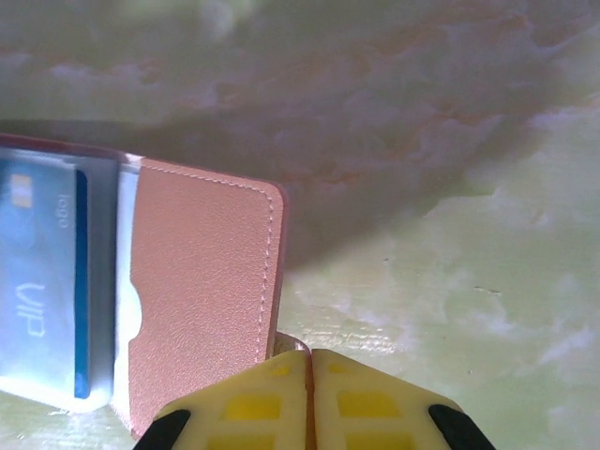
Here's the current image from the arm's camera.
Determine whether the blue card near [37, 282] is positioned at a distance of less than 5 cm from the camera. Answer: no
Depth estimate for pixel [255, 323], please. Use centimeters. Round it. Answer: 12 cm from the camera.
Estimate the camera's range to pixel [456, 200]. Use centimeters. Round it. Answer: Roughly 14 cm.
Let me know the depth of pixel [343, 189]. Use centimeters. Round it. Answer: Roughly 14 cm.
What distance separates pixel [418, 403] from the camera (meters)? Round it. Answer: 0.06 m.
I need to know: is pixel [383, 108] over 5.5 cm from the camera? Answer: yes
